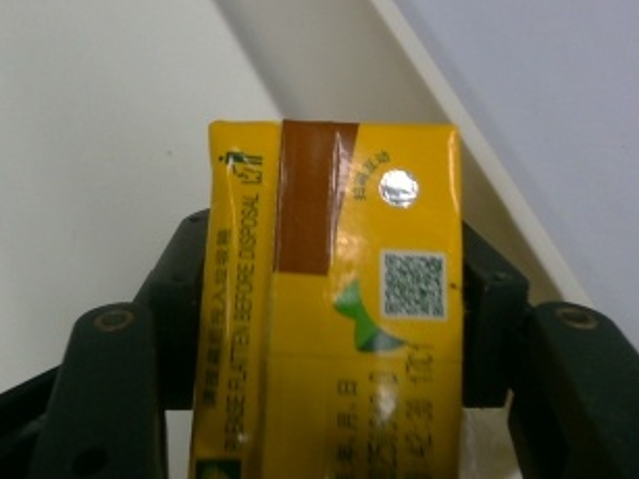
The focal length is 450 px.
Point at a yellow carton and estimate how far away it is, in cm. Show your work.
Pixel: (327, 384)
Opposite edges: (205, 298), (461, 306)
Apparent span = √((461 - 205)² + (306 - 298)²) = 256 px
Real span ≈ 4.2 cm
Depth = focal length · real span / apparent span = 450 · 4.2 / 256 = 7.4 cm
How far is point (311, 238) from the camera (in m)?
0.076
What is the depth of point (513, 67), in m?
0.192
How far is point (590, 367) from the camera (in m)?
0.061
